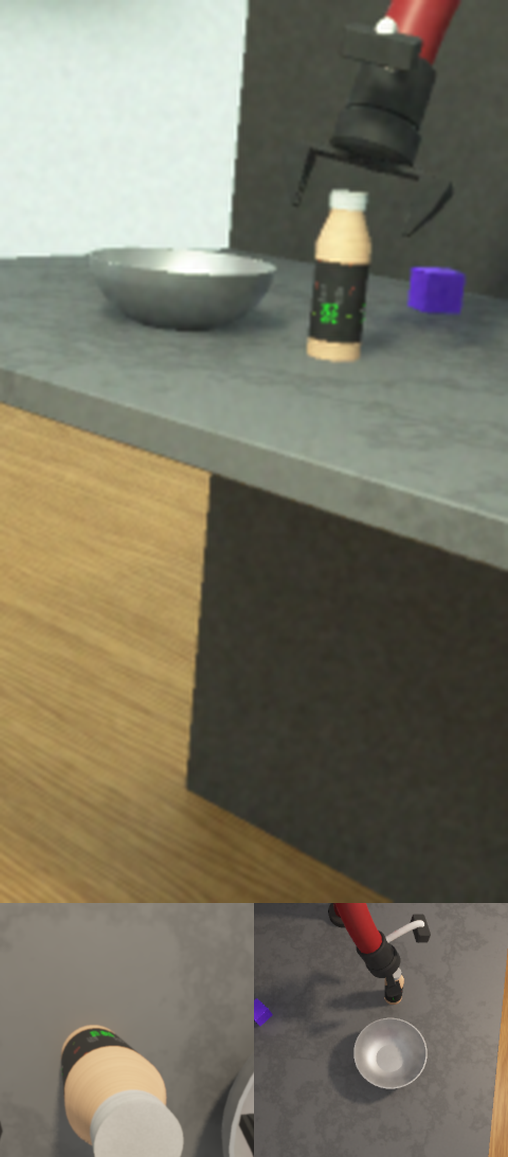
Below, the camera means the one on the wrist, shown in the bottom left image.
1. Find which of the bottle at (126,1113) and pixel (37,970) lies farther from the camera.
pixel (37,970)
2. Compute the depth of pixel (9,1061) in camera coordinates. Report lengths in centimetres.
23.6 cm
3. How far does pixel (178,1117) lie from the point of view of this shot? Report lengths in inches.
10.5 in
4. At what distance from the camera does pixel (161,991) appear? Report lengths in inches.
9.9 in
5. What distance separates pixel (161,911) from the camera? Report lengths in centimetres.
24.4 cm
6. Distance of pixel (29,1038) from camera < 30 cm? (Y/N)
Y
